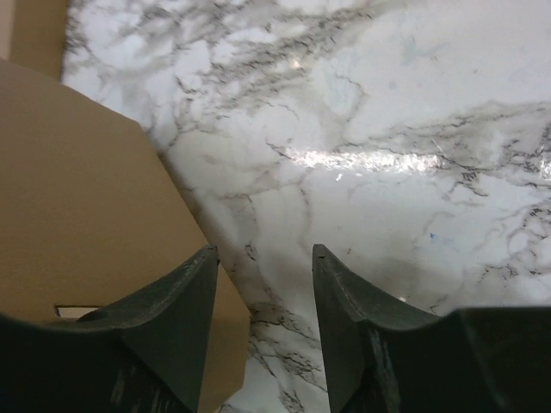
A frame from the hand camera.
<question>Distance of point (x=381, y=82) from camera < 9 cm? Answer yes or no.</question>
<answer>no</answer>
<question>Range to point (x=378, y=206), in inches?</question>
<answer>7.1</answer>
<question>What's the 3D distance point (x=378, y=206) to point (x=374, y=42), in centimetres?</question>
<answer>9.0</answer>
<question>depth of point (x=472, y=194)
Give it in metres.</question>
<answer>0.156</answer>
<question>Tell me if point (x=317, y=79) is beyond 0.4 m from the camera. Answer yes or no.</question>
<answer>no</answer>
